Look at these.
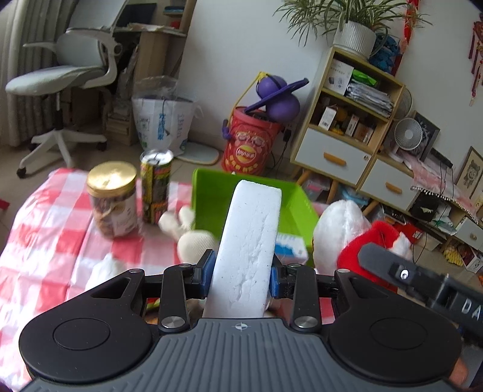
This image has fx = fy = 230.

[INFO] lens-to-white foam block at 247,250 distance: 0.114 meters
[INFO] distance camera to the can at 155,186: 0.345 meters
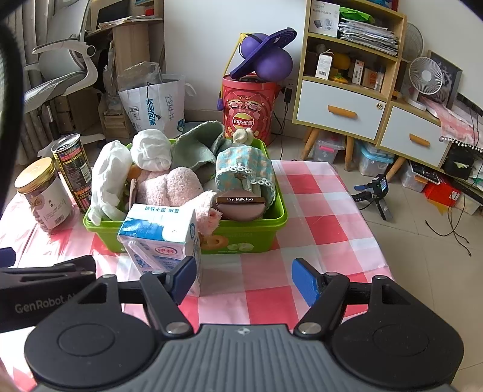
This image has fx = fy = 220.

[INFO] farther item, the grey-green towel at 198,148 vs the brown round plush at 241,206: The grey-green towel
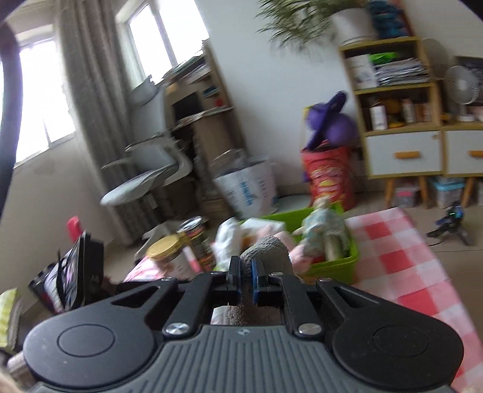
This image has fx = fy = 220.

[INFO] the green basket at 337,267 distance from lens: 0.313 meters
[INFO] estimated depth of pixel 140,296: 0.074 meters
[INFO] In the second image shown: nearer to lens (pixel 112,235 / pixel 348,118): Pixel 112,235
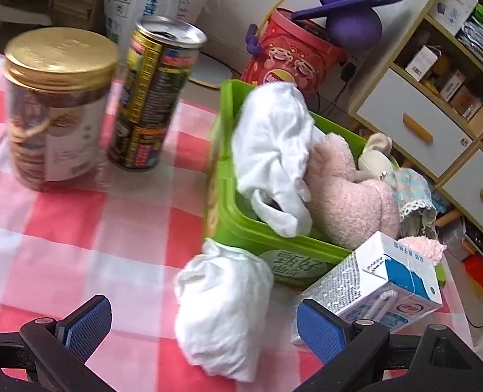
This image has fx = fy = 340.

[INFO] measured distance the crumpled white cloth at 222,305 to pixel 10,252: 0.150 meters
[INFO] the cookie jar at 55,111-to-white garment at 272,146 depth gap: 0.039 meters
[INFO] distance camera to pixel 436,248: 0.230 meters
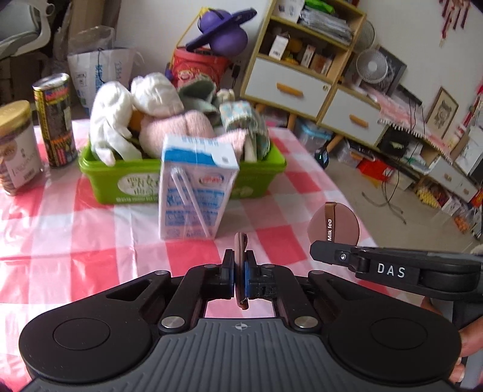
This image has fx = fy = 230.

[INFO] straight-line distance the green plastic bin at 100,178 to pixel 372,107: 1.145 meters
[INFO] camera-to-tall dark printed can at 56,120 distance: 0.203 meters
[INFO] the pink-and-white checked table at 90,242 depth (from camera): 0.199 meters
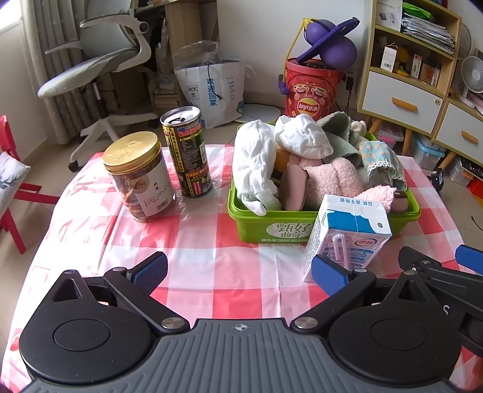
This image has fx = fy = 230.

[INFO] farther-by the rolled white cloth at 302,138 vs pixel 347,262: 0.032 meters
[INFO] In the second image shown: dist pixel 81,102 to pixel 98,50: 0.646 meters
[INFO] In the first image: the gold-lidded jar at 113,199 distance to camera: 0.292 meters
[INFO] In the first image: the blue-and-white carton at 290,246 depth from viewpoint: 0.288 meters
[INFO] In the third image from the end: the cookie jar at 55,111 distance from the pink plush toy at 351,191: 0.214 meters
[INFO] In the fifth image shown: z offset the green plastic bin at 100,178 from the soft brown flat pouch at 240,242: 0.078 meters
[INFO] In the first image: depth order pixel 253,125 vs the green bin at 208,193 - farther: Pixel 253,125
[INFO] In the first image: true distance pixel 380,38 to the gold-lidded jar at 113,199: 1.288 meters
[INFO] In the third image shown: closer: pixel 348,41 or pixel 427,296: Pixel 427,296
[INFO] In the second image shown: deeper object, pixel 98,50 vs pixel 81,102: Pixel 81,102
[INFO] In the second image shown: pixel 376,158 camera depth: 0.899 meters
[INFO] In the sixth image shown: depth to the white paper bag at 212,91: 0.982 meters
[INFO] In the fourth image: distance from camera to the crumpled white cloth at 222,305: 0.189 meters
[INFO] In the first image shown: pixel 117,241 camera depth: 0.338 meters
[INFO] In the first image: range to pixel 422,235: 1.111 meters
